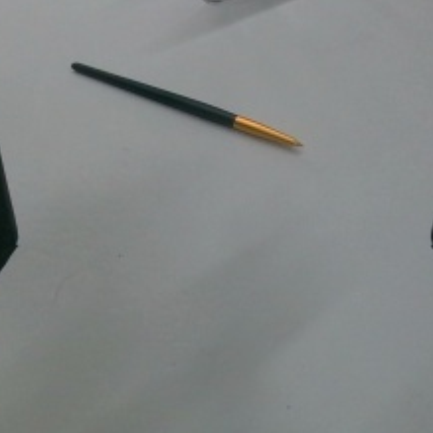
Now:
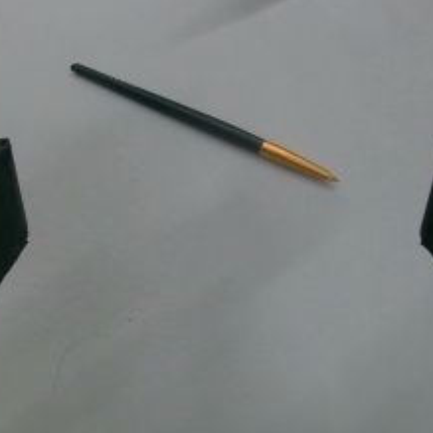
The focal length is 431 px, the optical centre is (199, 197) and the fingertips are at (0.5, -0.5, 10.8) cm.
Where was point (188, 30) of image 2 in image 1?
[172, 38]
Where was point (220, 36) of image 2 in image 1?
[199, 42]
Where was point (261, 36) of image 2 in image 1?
[235, 41]
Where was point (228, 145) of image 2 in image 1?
[207, 123]
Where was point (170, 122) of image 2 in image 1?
[159, 107]
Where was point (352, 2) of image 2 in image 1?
[314, 16]
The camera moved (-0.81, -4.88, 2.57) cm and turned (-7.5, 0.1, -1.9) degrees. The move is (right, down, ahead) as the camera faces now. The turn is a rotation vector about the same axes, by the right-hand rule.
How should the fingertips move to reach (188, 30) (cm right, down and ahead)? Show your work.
Same point in image 1: (172, 38)
Lens distortion: small
Without the rotation = (172, 38) rotated by (7.5, -0.1, 1.9) degrees = (176, -31)
Disparity in y = -31 - 30 = -61 px
Pixels from centre = -31 - 197 = -228 px
Depth = (focal length * move down - pixels from centre * move ahead) / disparity = (431 * (-4.88) - (-228) * 2.57) / (-61) = (-2103.28 - (-585.96)) / (-61) = -1517.32 / (-61) = 24.9 cm
Right of the camera = (x - centre x) * depth / focal length = (188 - 199) * 24.9 / 431 = -0.6 cm
Down from the camera = (y - centre y) * depth / focal length = (30 - 197) * 24.9 / 431 = -9.6 cm
Offset = (right, down, depth) - fingertips = (-0.6, -9.6, 24.9) - (0.5, -0.5, 10.8) = (-1.1, -9.1, 14.1) cm
Between the fingers? no
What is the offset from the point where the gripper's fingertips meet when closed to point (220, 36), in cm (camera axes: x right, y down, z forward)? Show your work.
Same point in image 1: (199, 42)
Lens distortion: small
Without the rotation = (199, 42) rotated by (7.5, -0.1, 1.9) degrees = (205, -25)
Disparity in y = -25 - 36 = -61 px
Pixels from centre = -25 - 197 = -222 px
Depth = (focal length * move down - pixels from centre * move ahead) / disparity = (431 * (-4.88) - (-222) * 2.57) / (-61) = (-2103.28 - (-570.54)) / (-61) = -1532.74 / (-61) = 25.1 cm
Right of the camera = (x - centre x) * depth / focal length = (220 - 199) * 25.1 / 431 = 1.2 cm
Down from the camera = (y - centre y) * depth / focal length = (36 - 197) * 25.1 / 431 = -9.4 cm
Offset = (right, down, depth) - fingertips = (1.2, -9.4, 25.1) - (0.5, -0.5, 10.8) = (0.7, -8.9, 14.3) cm
Between the fingers? no
